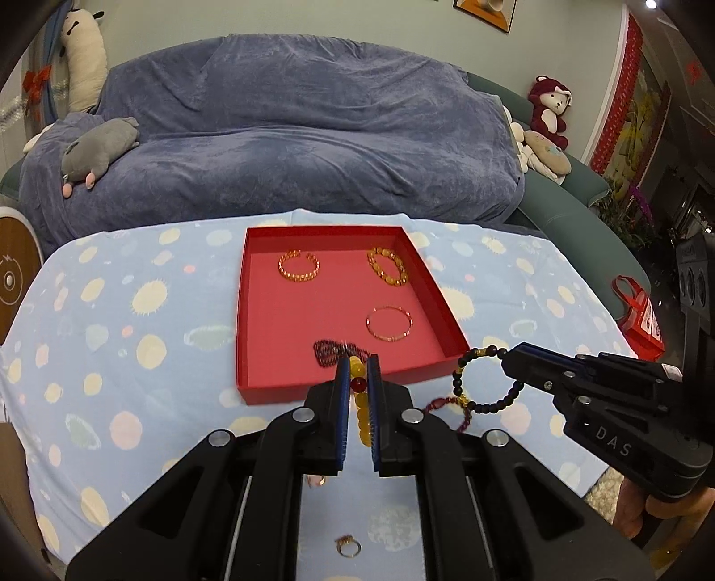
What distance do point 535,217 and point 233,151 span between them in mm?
1276

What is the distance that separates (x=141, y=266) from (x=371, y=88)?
1.234m

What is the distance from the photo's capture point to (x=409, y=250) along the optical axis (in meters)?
0.409

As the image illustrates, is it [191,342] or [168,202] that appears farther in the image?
[168,202]

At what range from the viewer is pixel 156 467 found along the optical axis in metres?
0.172

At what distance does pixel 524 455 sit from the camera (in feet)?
0.170

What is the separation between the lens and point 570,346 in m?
0.371

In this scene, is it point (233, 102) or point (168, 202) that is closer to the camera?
point (168, 202)

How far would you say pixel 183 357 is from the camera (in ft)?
0.866

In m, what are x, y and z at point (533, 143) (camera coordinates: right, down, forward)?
(1.204, -1.010, 1.408)

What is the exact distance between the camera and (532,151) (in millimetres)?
1432

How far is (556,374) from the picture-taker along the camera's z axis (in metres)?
0.118

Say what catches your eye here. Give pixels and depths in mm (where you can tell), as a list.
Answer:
- yellow bead bracelet [363, 420]
- dark red bracelet [440, 404]
- red tray [286, 322]: 325 mm
- red bag [637, 319]

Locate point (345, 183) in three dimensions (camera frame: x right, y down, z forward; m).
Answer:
(-0.042, -0.360, 0.874)

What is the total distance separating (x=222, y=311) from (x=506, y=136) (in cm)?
154.2

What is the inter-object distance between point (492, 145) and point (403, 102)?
50.5 cm

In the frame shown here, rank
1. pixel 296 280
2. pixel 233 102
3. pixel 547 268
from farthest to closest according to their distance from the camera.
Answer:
pixel 233 102
pixel 547 268
pixel 296 280

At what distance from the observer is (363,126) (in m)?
1.088
